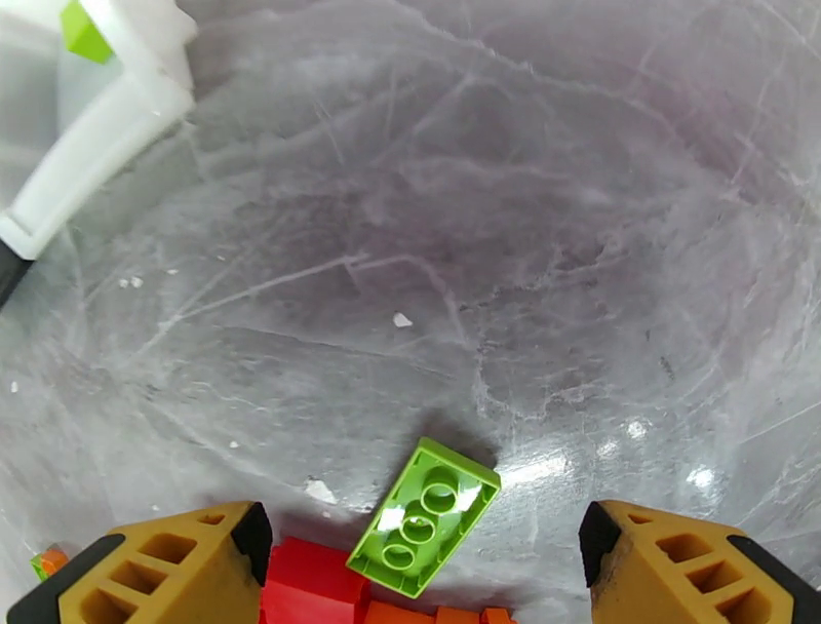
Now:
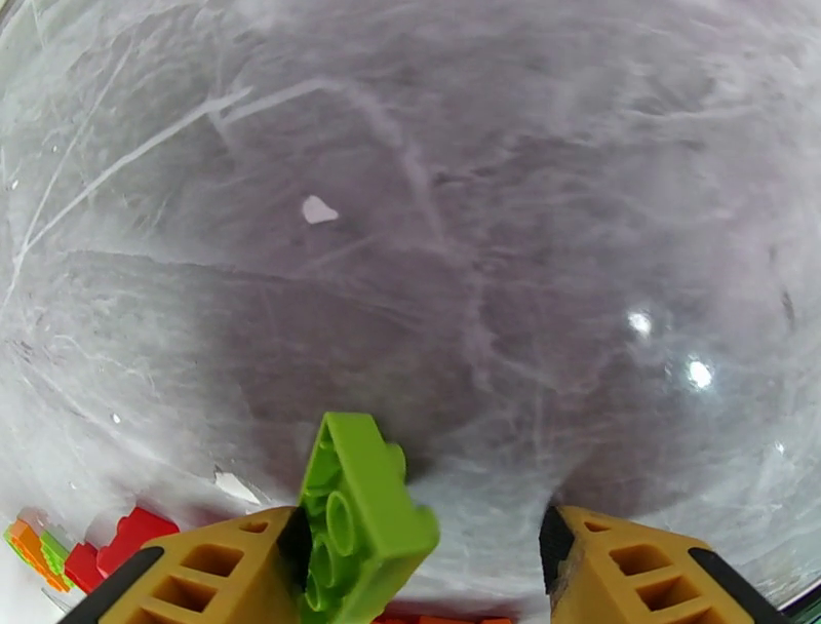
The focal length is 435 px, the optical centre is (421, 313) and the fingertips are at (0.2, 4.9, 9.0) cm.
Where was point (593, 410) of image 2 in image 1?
[545, 430]
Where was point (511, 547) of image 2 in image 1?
[503, 533]
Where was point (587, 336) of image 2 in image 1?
[537, 386]
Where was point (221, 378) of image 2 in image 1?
[331, 412]
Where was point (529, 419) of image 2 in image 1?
[508, 435]
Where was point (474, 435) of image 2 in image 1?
[478, 446]
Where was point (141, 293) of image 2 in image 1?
[283, 358]
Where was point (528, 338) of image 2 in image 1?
[506, 387]
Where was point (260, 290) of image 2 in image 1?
[366, 361]
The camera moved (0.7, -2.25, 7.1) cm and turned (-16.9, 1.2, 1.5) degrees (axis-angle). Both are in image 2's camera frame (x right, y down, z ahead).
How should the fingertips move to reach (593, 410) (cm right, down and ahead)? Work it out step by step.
Same point in image 1: (545, 430)
Lens distortion: small
Without the rotation = (545, 430) rotated by (16.9, -1.2, -1.5) degrees = (533, 296)
Shift in y = 296 - 410 = -114 px
Pixels from centre = 296 - 313 = -17 px
Depth = (focal length * move down - pixels from centre * move ahead) / shift = (435 * (-2.25) - (-17) * 7.1) / (-114) = (-978.75 - (-120.7)) / (-114) = -858.05 / (-114) = 7.5 cm
Right of the camera: about 3.2 cm
Down from the camera: about 1.8 cm
From the fingertips = (right, down, depth) - fingertips = (3.2, 1.8, 7.5) - (0.2, 4.9, 9.0) = (3.0, -3.1, -1.5) cm
Between the fingers? no
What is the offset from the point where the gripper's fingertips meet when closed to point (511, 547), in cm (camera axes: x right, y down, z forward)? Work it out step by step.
Same point in image 1: (503, 533)
Lens distortion: small
Without the rotation = (503, 533) rotated by (16.9, -1.2, -1.5) degrees = (490, 387)
Shift in y = 387 - 547 = -160 px
Pixels from centre = 387 - 313 = 74 px
Depth = (focal length * move down - pixels from centre * move ahead) / shift = (435 * (-2.25) - 74 * 7.1) / (-160) = (-978.75 - 525.4) / (-160) = -1504.15 / (-160) = 9.4 cm
Right of the camera: about 2.2 cm
Down from the camera: about 5.8 cm
From the fingertips = (right, down, depth) - fingertips = (2.2, 5.8, 9.4) - (0.2, 4.9, 9.0) = (2.0, 0.9, 0.4) cm
Between the fingers? maybe
